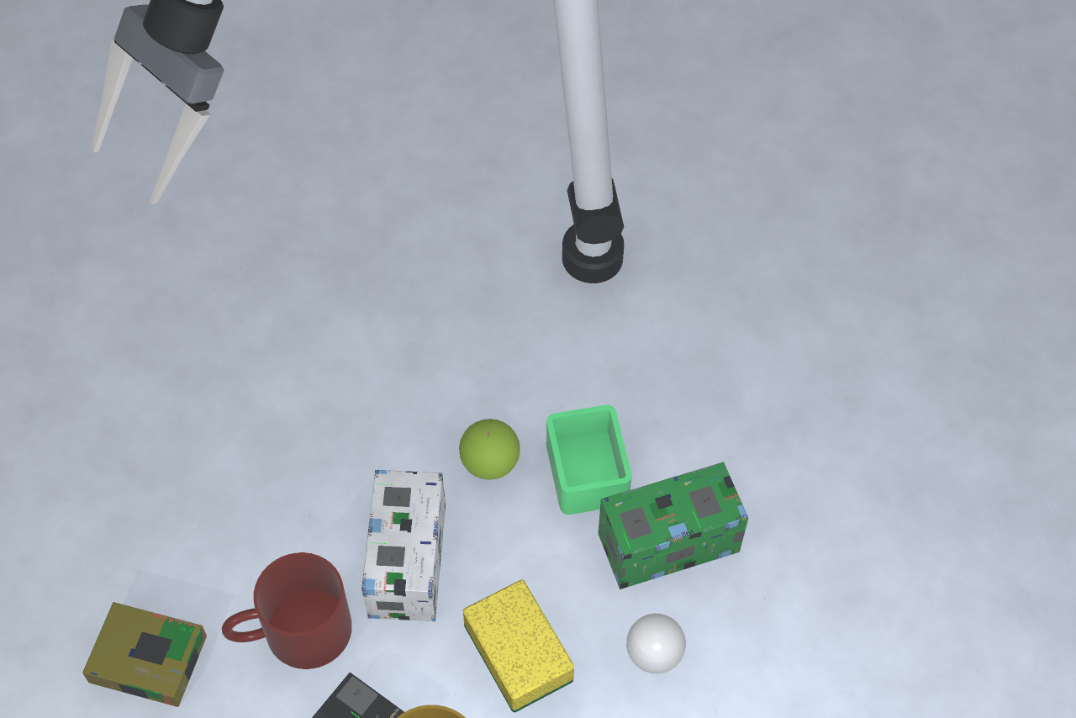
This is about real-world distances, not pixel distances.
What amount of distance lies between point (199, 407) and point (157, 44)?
41.4 cm

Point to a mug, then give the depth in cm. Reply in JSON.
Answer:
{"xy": [298, 608], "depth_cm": 162.4}

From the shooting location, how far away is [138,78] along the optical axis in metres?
1.98

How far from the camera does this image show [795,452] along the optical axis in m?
1.72

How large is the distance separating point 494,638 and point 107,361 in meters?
0.54

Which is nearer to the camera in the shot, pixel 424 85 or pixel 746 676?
pixel 746 676

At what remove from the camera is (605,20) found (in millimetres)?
2030

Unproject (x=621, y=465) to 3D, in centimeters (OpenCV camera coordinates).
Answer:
(8.4, 10.7, 166.8)

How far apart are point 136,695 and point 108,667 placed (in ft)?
0.13

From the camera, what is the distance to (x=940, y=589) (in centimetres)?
164.2

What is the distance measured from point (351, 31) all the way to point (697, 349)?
0.60 metres

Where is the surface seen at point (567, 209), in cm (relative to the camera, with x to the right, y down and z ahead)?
(3.3, -17.0, 188.1)

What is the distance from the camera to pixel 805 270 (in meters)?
1.84

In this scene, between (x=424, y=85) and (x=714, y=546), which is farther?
(x=424, y=85)

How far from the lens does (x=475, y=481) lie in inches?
67.00

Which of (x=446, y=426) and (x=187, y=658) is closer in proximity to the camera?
(x=187, y=658)

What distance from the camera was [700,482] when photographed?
161.3 centimetres

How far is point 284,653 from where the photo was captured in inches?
61.83
